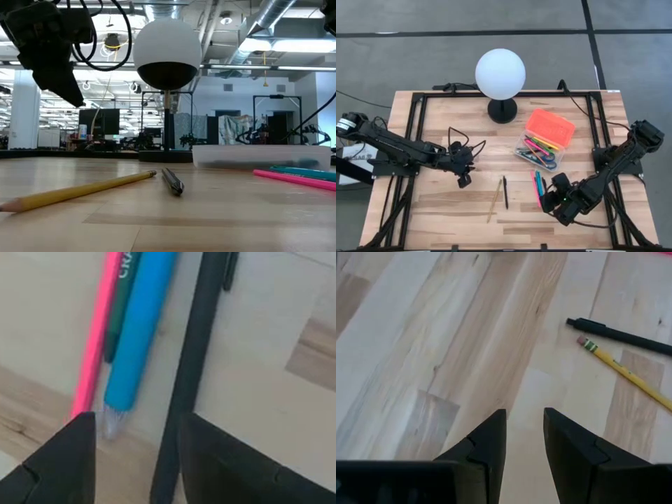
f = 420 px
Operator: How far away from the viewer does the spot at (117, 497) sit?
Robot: 188 millimeters
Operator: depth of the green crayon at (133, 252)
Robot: 172 millimeters
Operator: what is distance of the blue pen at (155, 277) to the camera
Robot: 169 millimeters
